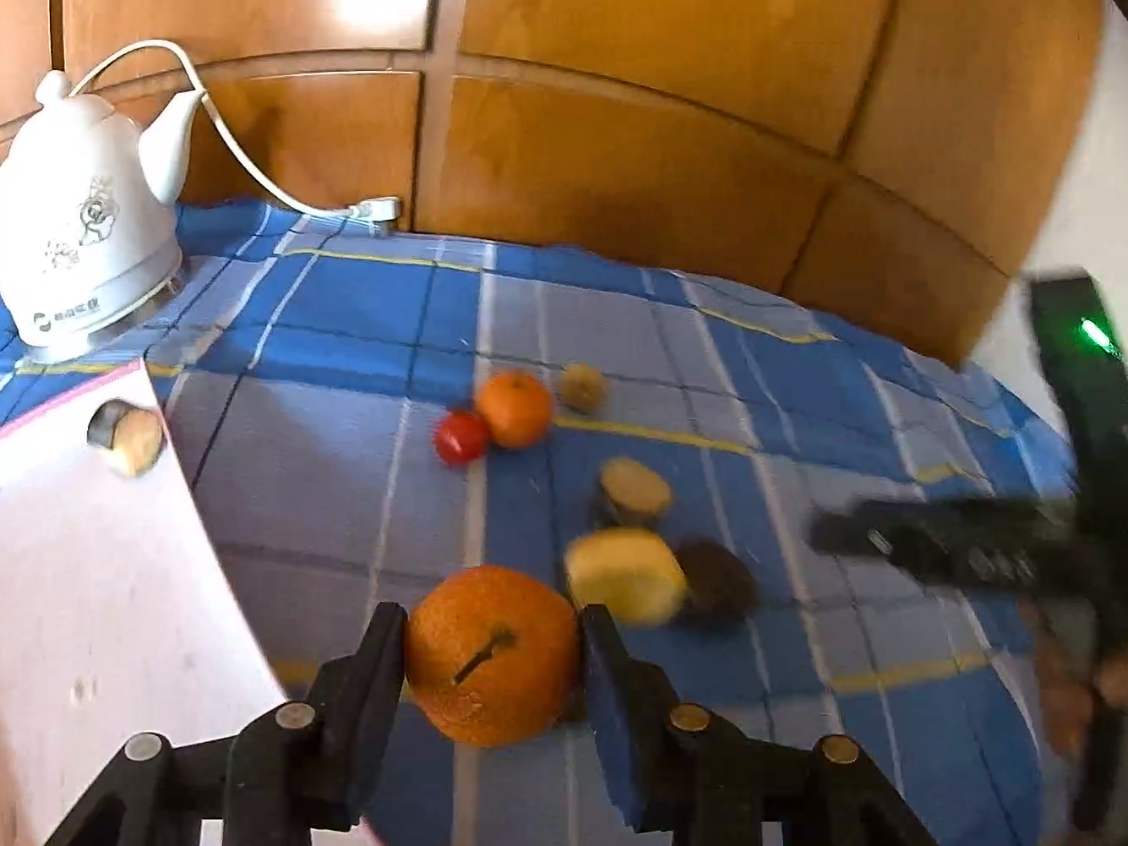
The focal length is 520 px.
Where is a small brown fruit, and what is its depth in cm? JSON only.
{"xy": [583, 388], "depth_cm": 28.2}
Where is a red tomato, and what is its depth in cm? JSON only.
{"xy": [462, 437], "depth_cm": 24.2}
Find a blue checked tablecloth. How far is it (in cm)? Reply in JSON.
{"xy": [748, 365], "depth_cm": 35.8}
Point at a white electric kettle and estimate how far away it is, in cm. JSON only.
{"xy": [80, 230], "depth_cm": 21.6}
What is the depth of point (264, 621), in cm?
18.3
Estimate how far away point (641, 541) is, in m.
0.21
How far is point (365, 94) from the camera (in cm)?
33.3
